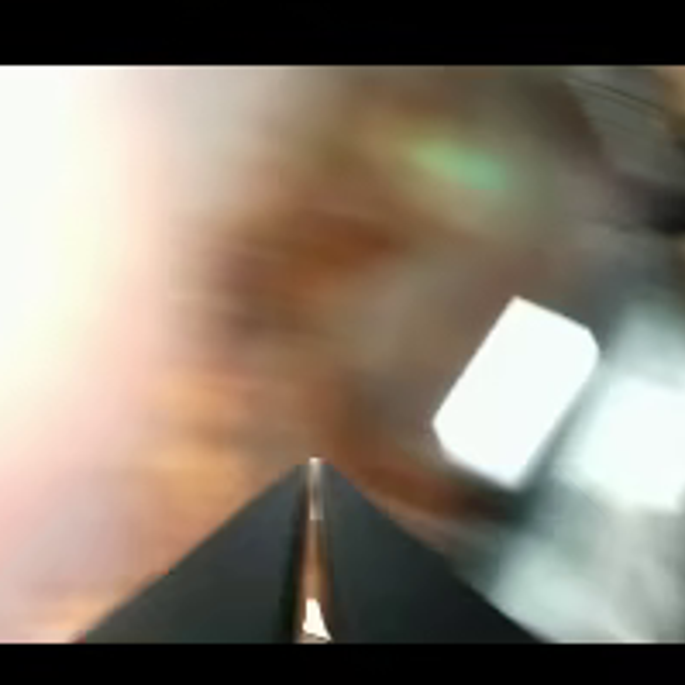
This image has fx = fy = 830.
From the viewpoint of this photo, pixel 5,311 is 0.321m away.
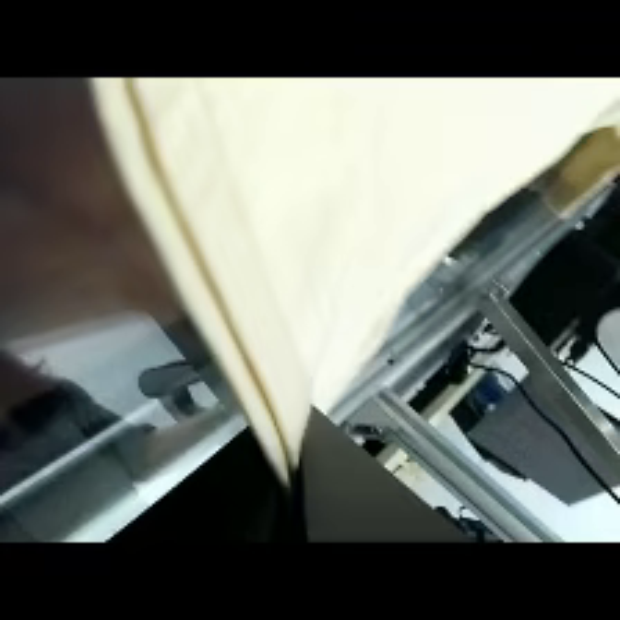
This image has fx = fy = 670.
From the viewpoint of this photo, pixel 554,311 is 0.697m away.
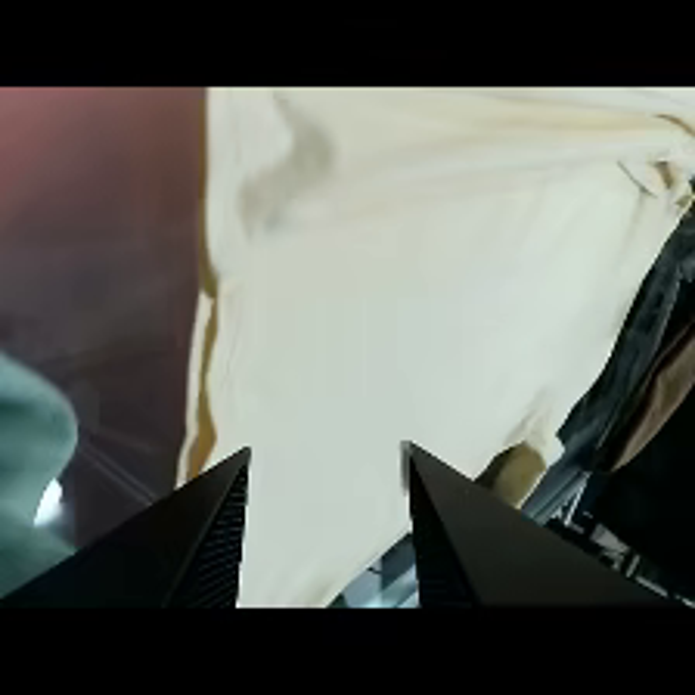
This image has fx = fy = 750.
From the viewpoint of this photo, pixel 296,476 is 0.370m away.
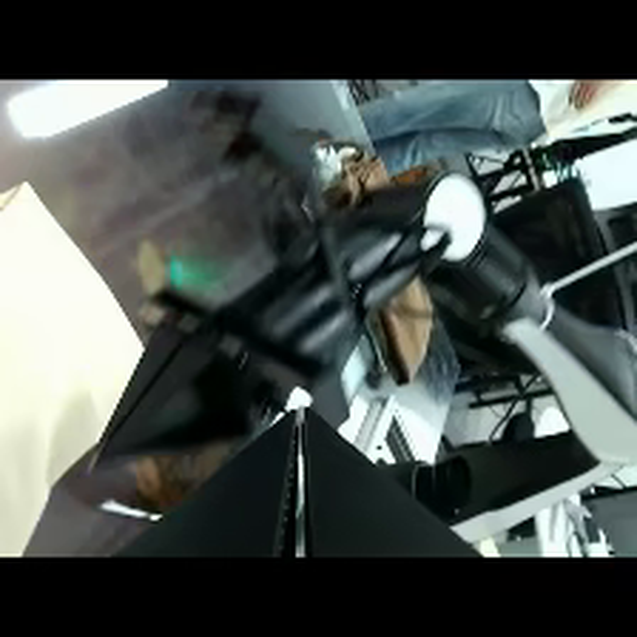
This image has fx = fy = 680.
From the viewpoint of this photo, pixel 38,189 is 0.521m away.
